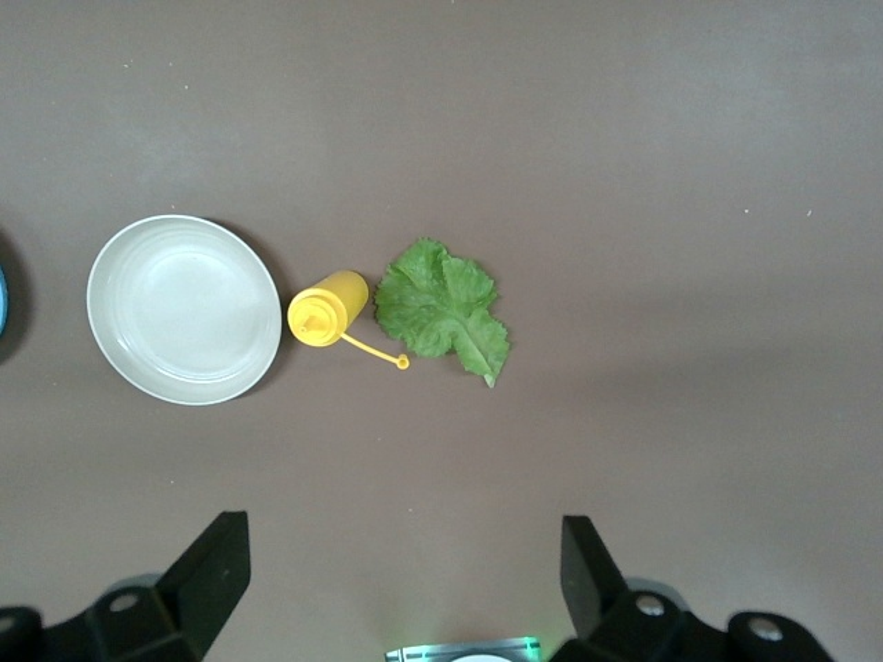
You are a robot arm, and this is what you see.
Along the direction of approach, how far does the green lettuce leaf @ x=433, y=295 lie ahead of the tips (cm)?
39.1 cm
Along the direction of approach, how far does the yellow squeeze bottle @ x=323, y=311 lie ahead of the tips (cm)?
25.5 cm
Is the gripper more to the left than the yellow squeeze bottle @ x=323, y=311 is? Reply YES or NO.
NO
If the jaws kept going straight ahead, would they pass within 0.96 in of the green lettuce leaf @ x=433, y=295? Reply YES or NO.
NO
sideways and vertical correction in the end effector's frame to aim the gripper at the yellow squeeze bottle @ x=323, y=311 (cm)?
left by 8.0 cm; up by 4.8 cm
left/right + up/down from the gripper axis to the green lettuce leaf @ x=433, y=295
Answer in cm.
right by 0.3 cm; up by 5.3 cm
